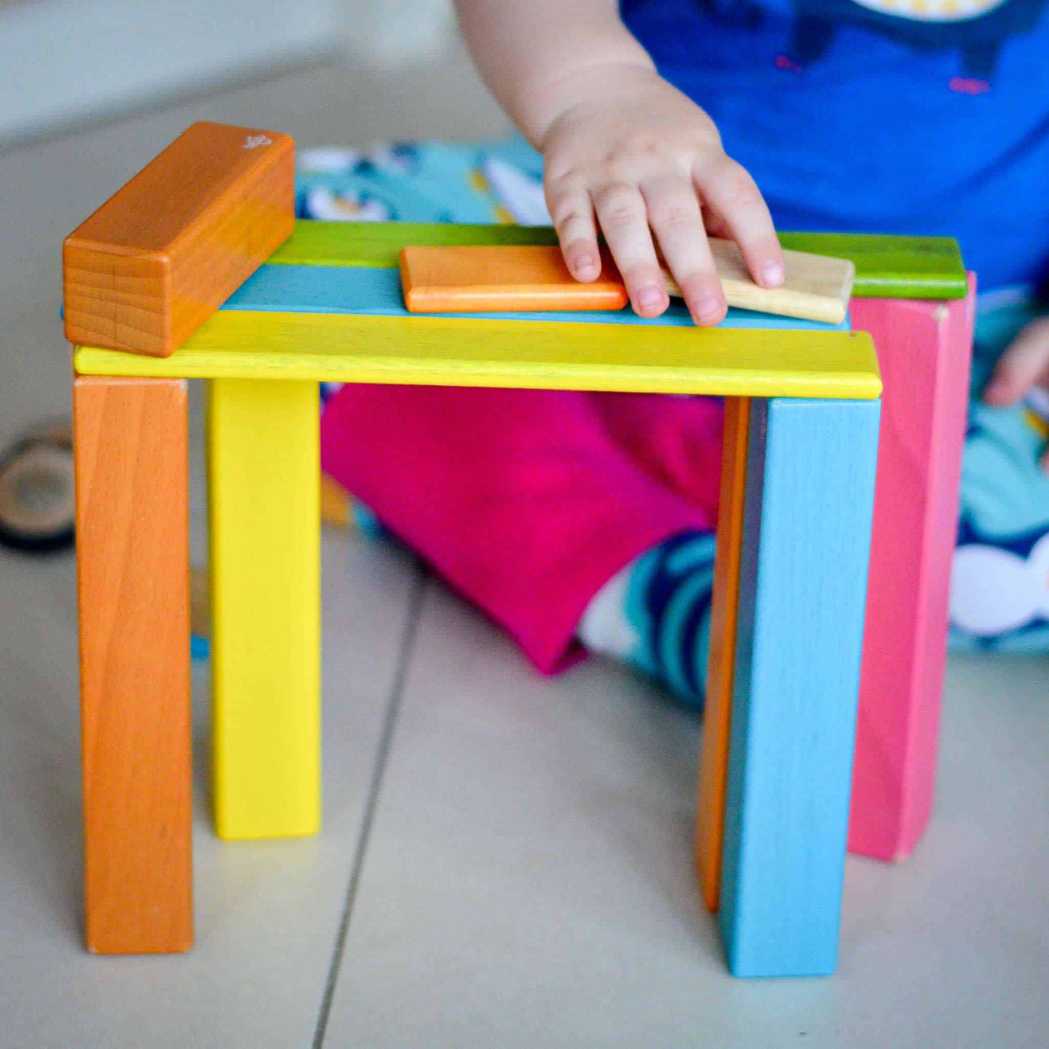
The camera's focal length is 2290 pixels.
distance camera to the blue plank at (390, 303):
23.1 in
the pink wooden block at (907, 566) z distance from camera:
25.3 in
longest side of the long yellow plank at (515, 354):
7.6 in
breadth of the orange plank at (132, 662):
1.1 in
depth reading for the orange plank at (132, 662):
23.3 in
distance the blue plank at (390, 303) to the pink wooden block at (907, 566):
6.6 in
